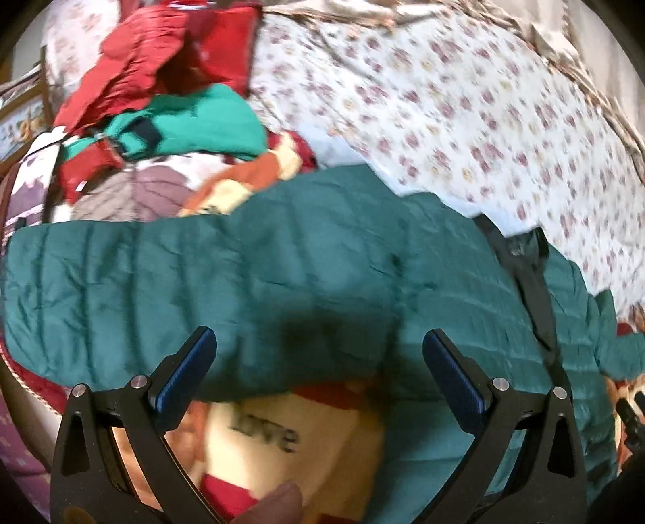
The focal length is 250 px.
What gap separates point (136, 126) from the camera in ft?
0.663

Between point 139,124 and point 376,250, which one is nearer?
point 376,250

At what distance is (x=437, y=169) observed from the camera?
38.8cm

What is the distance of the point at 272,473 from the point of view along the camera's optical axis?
0.120 metres

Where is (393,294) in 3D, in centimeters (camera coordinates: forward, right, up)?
(17.3, 5.3, -2.2)

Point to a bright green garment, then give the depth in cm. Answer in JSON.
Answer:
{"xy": [210, 121], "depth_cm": 28.8}

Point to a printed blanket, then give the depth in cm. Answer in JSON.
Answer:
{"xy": [290, 435], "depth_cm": 14.1}

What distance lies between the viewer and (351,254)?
0.536 feet

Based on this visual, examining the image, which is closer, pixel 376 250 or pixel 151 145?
pixel 376 250

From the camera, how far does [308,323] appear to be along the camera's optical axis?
0.153 m

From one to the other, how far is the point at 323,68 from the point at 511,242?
0.495 meters

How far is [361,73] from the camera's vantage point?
1.313 feet

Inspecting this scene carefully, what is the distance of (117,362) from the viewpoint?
0.382 feet

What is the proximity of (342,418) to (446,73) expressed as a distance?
575 mm

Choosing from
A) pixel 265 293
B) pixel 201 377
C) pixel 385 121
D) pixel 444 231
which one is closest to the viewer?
pixel 201 377

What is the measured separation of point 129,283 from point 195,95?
35.3 centimetres

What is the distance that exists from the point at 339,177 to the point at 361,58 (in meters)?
0.413

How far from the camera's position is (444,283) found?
0.718 ft

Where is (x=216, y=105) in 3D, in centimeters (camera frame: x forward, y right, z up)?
(31.4, -16.5, 25.4)
